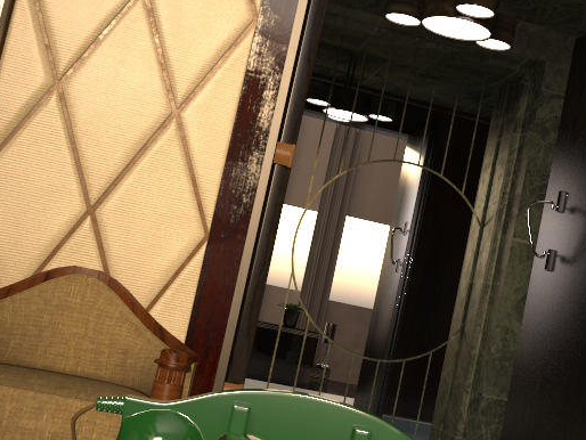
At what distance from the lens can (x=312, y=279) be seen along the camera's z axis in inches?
182

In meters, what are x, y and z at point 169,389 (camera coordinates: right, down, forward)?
(-0.25, 0.35, 2.10)

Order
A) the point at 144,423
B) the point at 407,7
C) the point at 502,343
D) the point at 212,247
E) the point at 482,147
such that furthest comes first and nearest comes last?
the point at 482,147 → the point at 502,343 → the point at 407,7 → the point at 212,247 → the point at 144,423

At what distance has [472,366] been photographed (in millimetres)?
4494

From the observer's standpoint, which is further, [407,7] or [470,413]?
[470,413]

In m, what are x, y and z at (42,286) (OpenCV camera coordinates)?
(-0.59, 0.16, 2.45)

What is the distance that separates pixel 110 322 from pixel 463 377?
2.46 metres

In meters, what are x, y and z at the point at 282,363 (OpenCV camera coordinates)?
(-0.05, 0.64, 4.57)

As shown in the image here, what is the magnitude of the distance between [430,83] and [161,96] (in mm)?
2348

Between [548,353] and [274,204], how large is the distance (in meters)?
1.24

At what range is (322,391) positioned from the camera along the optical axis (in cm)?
459

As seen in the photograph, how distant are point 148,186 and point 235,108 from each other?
0.30 metres

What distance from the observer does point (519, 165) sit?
4.52m

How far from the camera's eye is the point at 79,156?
2.60 m

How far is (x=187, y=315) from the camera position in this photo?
2.62 m

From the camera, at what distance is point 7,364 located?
2391 mm

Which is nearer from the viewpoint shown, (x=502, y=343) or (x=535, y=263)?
(x=535, y=263)

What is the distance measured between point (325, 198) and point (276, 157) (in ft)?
5.96

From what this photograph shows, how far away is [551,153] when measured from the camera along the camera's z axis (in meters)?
4.47

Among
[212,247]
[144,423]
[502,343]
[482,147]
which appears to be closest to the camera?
[144,423]

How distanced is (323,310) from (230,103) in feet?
6.87

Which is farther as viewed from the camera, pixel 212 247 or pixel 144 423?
pixel 212 247

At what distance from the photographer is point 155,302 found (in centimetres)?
262
